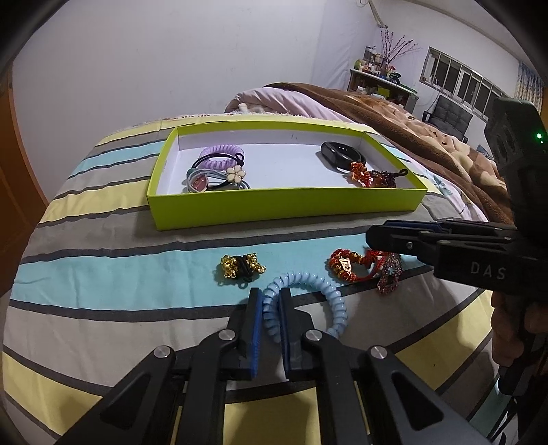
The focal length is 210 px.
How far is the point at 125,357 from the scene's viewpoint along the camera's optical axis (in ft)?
0.289

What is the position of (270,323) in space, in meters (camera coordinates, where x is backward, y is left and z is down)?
(-0.114, 0.001, 0.048)

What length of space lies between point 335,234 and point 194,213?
0.373 ft

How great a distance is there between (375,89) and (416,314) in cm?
263.9

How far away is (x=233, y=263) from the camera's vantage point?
0.426 ft

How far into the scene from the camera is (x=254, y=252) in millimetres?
151

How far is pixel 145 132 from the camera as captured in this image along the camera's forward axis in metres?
0.282

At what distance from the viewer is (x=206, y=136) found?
0.780 feet

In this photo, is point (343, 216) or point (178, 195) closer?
point (178, 195)

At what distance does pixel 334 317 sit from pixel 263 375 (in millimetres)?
56

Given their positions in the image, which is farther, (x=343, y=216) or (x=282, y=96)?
(x=282, y=96)

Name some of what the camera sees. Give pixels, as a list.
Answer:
- blue coil tie (308, 291)

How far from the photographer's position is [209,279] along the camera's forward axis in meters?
0.133

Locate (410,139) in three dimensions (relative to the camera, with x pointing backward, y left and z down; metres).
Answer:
(-0.526, -0.457, -0.331)

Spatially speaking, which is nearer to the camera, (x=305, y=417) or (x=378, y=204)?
(x=305, y=417)

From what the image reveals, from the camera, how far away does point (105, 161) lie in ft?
0.713

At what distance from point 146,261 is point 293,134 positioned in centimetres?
24.2

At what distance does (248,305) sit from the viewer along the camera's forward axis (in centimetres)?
10.1
